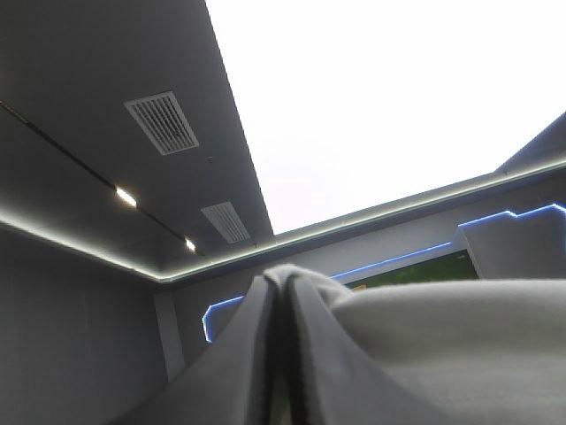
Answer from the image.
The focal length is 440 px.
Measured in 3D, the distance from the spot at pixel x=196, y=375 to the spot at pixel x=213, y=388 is 5 mm.
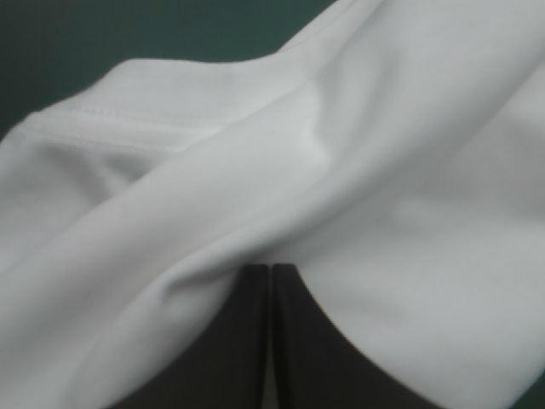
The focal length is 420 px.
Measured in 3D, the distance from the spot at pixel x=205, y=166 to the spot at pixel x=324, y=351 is 60 mm.
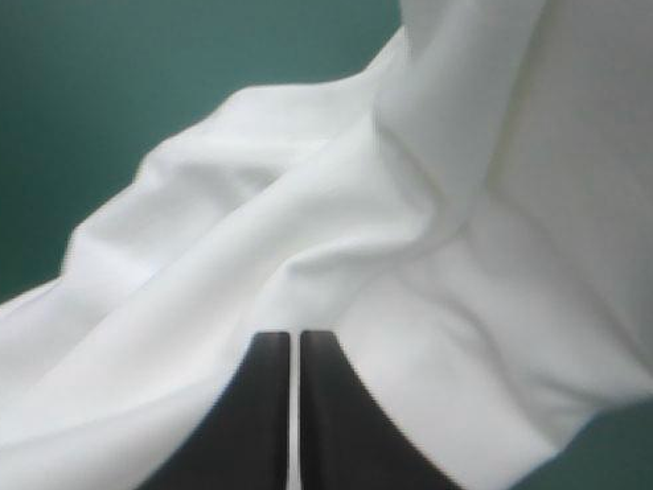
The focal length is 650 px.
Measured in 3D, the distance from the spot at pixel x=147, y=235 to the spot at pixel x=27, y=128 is 65 mm.
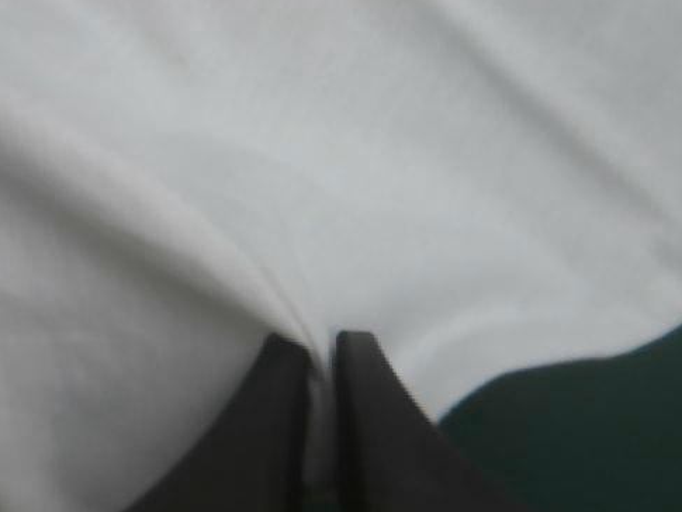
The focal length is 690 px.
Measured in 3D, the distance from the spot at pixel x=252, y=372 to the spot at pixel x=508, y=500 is 42 mm.
